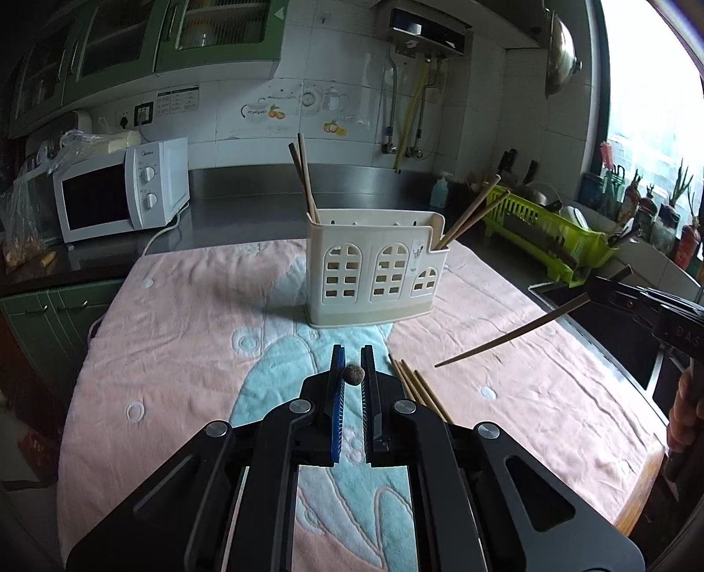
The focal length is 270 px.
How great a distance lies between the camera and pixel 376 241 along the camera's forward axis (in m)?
0.31

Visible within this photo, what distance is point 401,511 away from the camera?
0.547ft

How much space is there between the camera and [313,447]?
60 millimetres

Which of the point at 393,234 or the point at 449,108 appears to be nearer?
the point at 393,234

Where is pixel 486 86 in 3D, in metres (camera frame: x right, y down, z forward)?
(0.602, -0.902, 0.885)

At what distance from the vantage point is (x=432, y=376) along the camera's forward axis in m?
0.30

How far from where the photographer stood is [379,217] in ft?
1.19

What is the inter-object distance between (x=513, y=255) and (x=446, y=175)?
1.640 feet

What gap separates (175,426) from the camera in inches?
7.77

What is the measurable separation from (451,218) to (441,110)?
0.56 metres

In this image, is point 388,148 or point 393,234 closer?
point 393,234

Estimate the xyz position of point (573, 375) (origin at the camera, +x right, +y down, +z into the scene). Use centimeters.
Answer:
(33.9, 14.1, 30.2)

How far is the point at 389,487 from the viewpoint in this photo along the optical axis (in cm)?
18.7

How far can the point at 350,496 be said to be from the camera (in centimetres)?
17.7

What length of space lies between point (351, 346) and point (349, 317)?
0.146ft

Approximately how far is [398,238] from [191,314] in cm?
30.4

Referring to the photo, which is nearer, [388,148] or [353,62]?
[353,62]

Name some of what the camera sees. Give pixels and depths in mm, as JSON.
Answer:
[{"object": "pink towel", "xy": [185, 317], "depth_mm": 332}, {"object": "utensil holder", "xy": [374, 276], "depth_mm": 337}]
